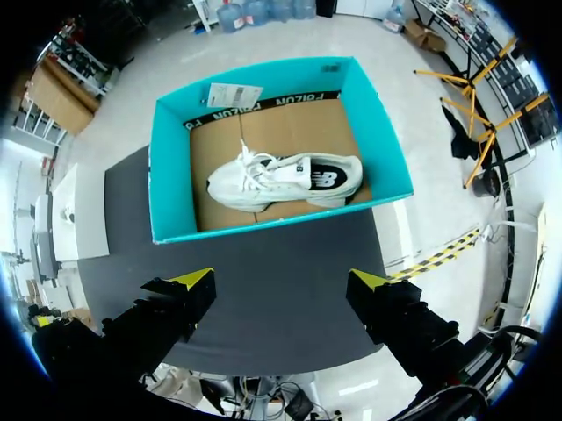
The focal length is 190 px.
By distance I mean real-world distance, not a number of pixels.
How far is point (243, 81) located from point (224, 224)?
0.301 m

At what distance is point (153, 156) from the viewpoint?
0.261 m

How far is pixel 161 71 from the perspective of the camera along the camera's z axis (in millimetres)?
550

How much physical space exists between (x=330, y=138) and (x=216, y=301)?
1.498ft

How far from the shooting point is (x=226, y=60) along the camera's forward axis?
0.529 meters

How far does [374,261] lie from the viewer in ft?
1.181

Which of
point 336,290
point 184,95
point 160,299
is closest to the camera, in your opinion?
point 160,299

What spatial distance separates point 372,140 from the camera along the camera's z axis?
1.003 feet

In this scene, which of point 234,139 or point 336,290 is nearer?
point 336,290

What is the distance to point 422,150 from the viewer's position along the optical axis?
1.135 m

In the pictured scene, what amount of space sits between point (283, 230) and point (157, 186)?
0.258m

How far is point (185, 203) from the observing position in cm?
35.4

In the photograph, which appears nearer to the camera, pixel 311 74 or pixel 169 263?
pixel 311 74

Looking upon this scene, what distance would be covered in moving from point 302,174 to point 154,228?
24.6 cm

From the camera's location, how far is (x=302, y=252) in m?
0.374

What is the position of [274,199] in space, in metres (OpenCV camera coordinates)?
(-0.012, -0.011, 0.312)

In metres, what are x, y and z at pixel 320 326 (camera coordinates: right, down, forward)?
(0.090, 0.274, 0.352)

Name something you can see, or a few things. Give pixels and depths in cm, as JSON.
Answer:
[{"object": "white shoe", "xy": [285, 180], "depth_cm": 28.5}, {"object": "teal shoebox", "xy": [168, 167], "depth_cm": 30.6}]
